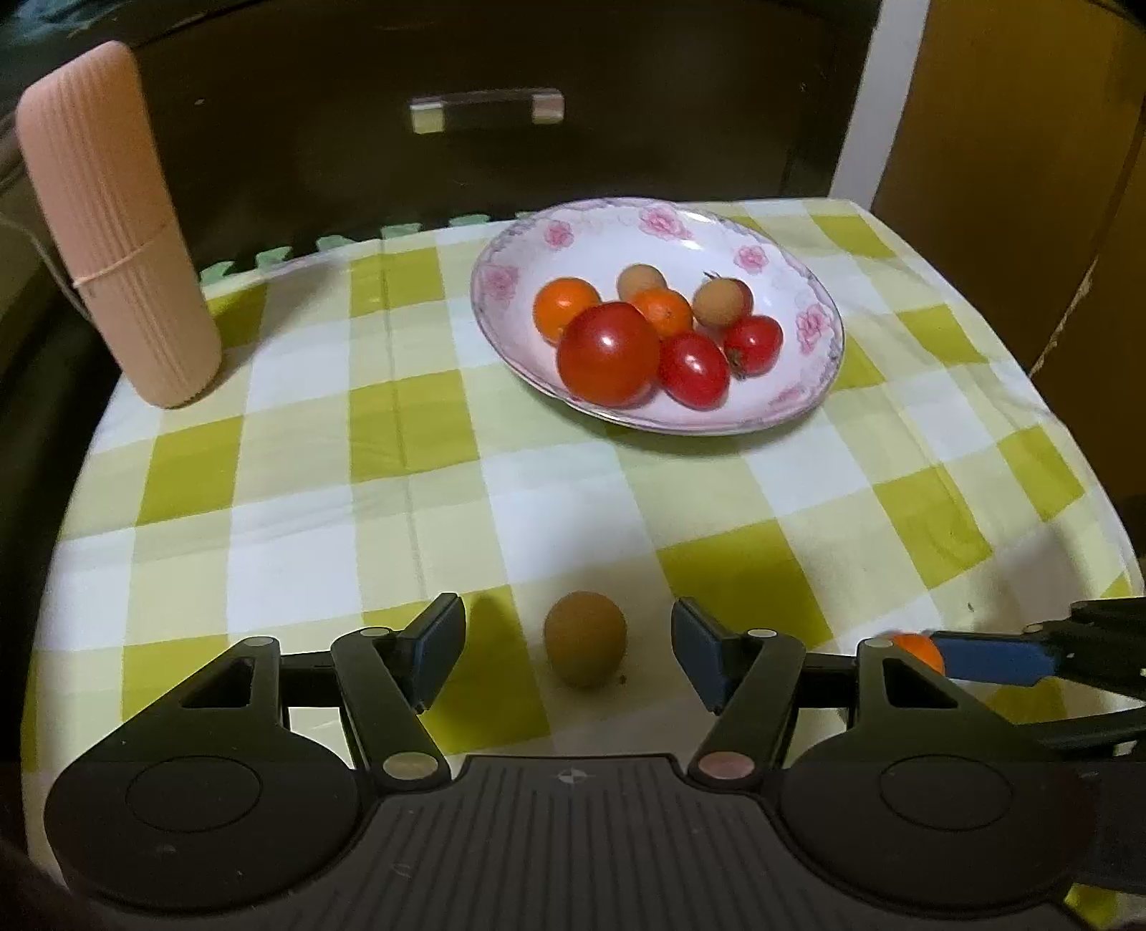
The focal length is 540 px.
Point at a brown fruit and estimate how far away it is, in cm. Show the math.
Location: (582, 625)
Opposite edges: (543, 639), (626, 639)
Span in pixels = 626 - 543 = 83 px
Physical span ≈ 2.5 cm
Depth = focal length · physical span / span in pixels = 540 · 2.5 / 83 = 16.3 cm
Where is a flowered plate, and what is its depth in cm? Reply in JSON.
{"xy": [591, 240], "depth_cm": 28.2}
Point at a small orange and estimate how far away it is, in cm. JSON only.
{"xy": [563, 298], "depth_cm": 22.3}
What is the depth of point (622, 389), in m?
0.20
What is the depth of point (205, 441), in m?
0.21
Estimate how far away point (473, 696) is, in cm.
16.1
